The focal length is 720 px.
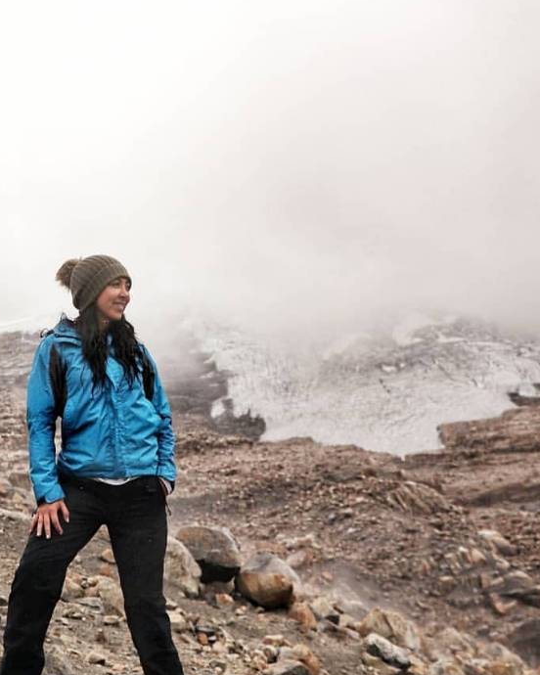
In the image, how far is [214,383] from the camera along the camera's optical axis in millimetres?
46763

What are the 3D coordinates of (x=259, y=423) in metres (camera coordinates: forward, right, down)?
(41.37, -0.62, 4.95)

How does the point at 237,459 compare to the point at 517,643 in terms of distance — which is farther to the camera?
the point at 237,459

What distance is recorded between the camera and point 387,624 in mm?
10562

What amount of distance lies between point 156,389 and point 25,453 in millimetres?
19298

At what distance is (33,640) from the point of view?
150 inches

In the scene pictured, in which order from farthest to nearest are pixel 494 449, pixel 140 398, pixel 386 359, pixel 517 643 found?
pixel 386 359 → pixel 494 449 → pixel 517 643 → pixel 140 398

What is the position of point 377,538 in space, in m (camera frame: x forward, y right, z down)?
(18.37, 2.70, 5.10)

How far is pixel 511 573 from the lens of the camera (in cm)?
1853

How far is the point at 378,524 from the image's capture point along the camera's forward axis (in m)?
19.1

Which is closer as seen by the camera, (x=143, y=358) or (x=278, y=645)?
(x=143, y=358)

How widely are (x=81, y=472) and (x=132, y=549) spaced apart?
20.9 inches

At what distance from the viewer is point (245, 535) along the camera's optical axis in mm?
18796

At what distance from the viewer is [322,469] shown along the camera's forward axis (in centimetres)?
2342

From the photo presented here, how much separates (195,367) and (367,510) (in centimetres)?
3113

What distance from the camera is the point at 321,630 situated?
918 cm

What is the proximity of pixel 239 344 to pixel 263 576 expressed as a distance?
146 feet

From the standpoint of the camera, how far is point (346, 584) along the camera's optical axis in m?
16.2

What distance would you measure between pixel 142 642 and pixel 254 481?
1857cm

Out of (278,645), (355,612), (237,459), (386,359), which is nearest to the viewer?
(278,645)

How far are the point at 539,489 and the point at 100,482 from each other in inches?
1138

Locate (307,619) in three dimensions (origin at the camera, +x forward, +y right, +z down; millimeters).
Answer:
(9014, 461, 3520)

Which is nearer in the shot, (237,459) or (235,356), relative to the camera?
(237,459)
